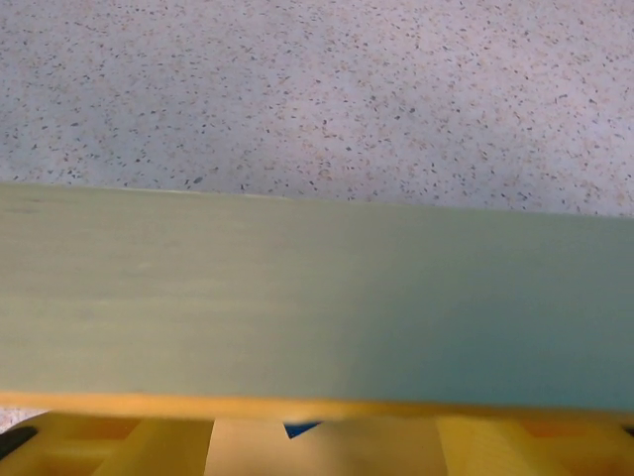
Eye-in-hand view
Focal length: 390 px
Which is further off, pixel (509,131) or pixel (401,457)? Pixel (509,131).
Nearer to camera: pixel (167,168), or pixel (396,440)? Pixel (396,440).
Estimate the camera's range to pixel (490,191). 224mm.
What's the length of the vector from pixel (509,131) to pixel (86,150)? 264mm.
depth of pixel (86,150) 237mm.
